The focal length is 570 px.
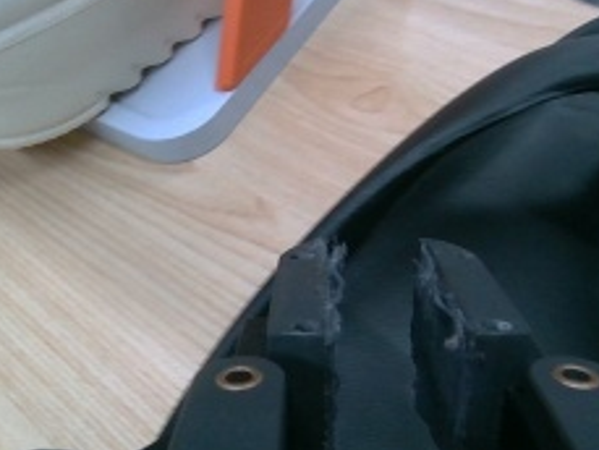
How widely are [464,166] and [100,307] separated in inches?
4.80

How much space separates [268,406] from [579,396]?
3.6 cm

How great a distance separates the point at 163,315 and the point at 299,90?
0.097 metres

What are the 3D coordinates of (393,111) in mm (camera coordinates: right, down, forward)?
(33, -40, 202)

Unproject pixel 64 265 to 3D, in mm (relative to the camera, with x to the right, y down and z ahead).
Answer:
(-78, 14, 193)

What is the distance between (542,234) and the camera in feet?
0.535

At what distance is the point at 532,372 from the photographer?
68 millimetres

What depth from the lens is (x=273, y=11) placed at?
0.673 feet

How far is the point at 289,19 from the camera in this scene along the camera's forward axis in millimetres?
215

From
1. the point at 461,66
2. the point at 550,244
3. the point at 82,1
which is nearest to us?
the point at 550,244

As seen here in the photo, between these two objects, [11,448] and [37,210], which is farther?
[37,210]

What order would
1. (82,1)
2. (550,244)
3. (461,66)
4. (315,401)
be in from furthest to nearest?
(461,66), (82,1), (550,244), (315,401)

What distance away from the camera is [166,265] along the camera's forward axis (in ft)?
0.608

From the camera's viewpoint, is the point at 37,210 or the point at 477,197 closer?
the point at 477,197

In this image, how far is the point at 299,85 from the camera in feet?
0.715

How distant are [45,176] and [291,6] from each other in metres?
0.111

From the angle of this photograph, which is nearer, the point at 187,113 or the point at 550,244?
the point at 550,244

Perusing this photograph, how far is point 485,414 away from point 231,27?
15.8 centimetres

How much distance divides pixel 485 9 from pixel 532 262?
0.113m

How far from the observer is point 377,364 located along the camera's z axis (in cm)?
14.9

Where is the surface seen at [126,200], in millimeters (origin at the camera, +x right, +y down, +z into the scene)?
(-60, -8, 204)

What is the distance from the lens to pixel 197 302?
17.6cm

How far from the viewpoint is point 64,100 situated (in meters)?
0.196
